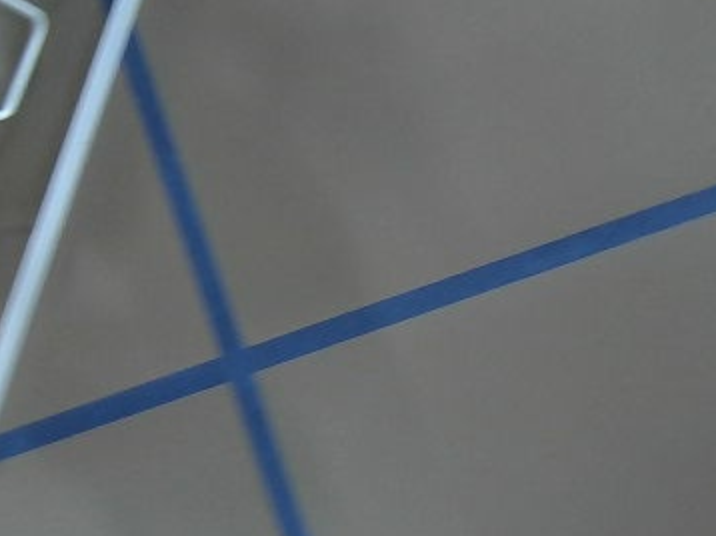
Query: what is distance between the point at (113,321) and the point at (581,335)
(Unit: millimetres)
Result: 180 millimetres
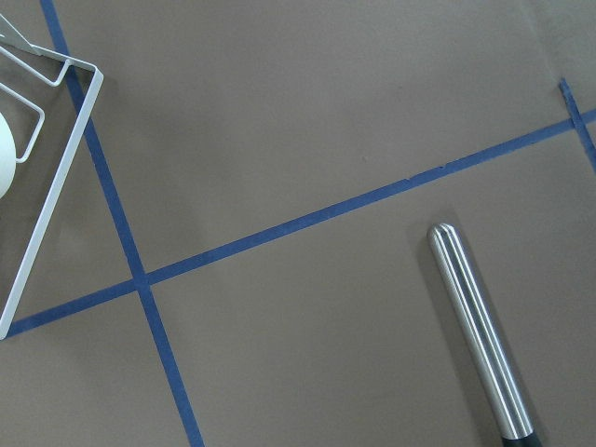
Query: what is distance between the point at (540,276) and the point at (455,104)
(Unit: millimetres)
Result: 164 millimetres
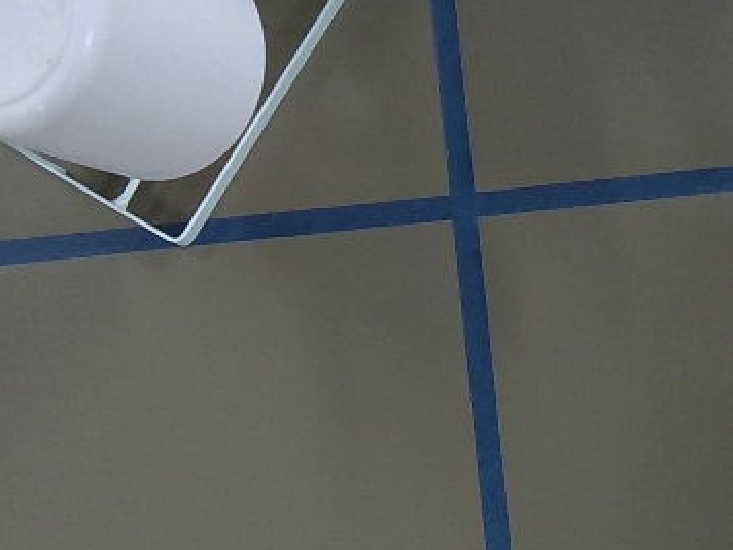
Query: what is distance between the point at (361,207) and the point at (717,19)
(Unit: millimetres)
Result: 159 millimetres
